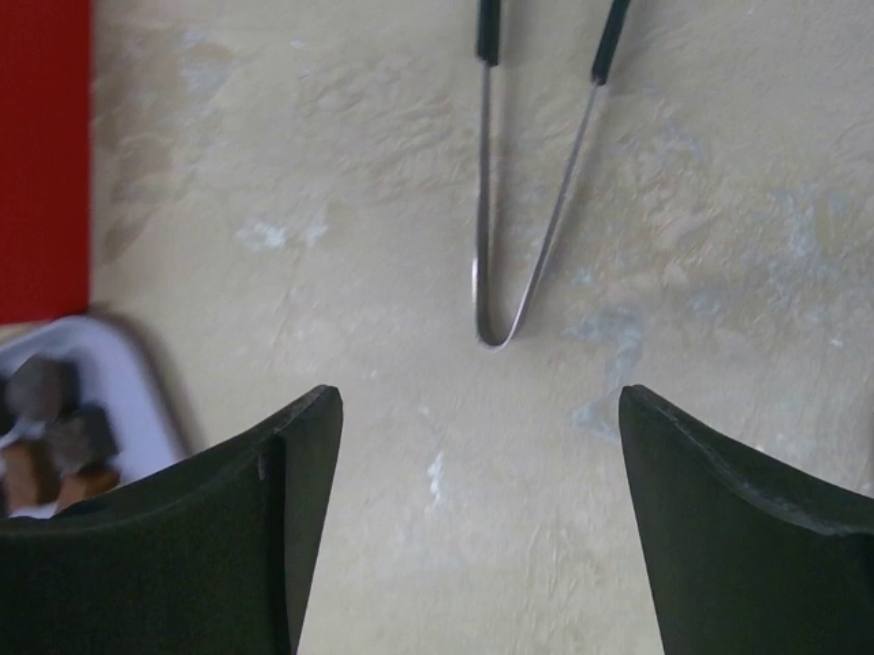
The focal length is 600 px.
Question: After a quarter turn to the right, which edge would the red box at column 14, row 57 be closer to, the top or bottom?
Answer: top

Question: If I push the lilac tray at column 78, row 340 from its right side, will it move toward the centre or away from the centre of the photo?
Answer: away from the centre

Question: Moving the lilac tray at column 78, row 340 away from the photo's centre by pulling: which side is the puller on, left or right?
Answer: left

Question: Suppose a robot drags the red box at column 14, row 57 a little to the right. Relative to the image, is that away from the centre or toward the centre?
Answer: toward the centre

